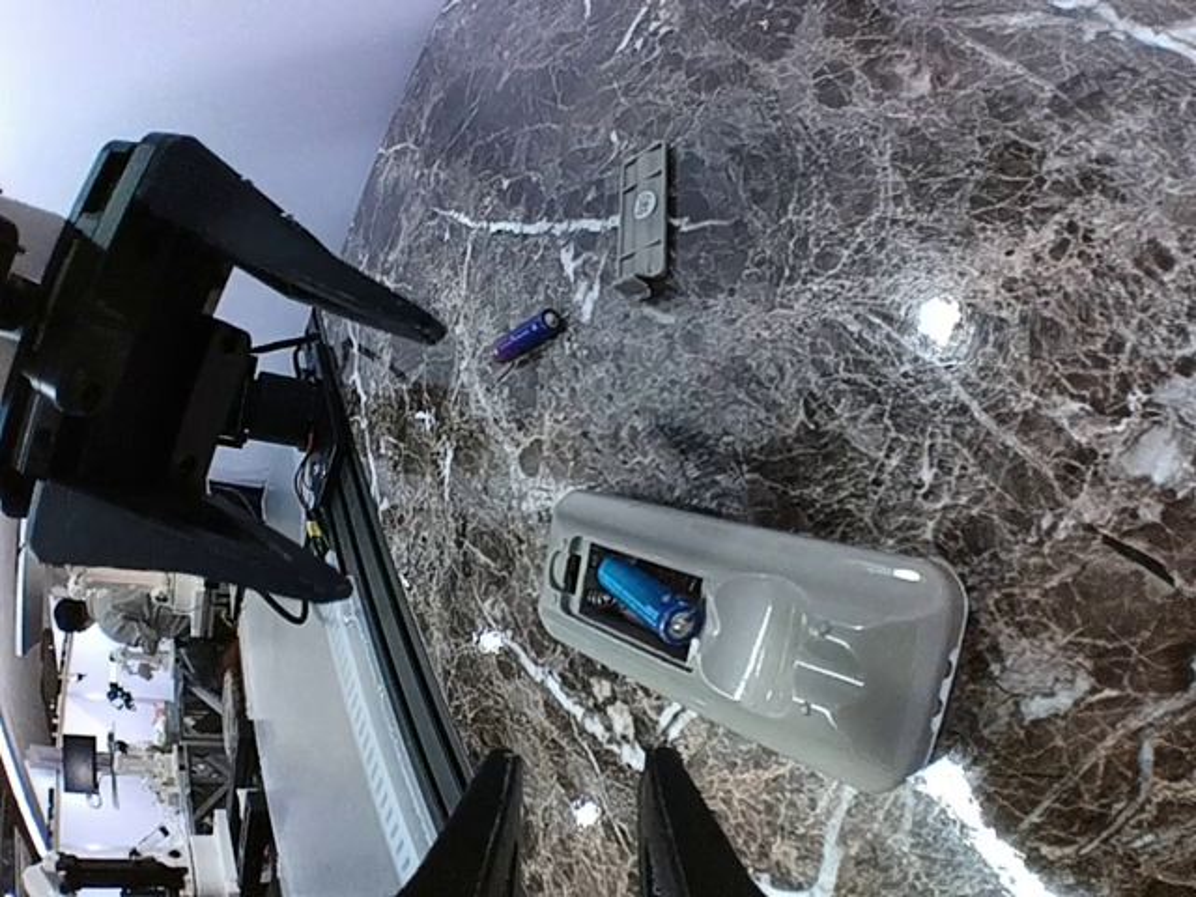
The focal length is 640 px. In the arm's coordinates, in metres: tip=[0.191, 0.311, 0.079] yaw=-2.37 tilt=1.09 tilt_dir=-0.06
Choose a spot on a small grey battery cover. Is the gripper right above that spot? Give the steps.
Small grey battery cover: pixel (645, 172)
Where the gripper would land: (773, 731)
Error right in the image ≈ -0.050 m
Error up in the image ≈ 0.181 m
Image right, in the arm's axes = (cos(yaw), sin(yaw)) = (cos(-2.37), sin(-2.37)) = (-0.717, -0.697)
Image up, in the arm's axes = (-sin(yaw), cos(yaw)) = (0.697, -0.717)
Move = error right * image right + error up * image up = -0.050 * (-0.717, -0.697) + 0.181 * (0.697, -0.717) = (0.162, -0.095) m
Goal = tip + move = (0.191, 0.311) + (0.162, -0.095) = (0.353, 0.216) m
Length of the move = sqrt(0.162^2 + (-0.095)^2) = 0.188 m
Lined up (within 0.02 m)? 0.188 >= 0.02, so no
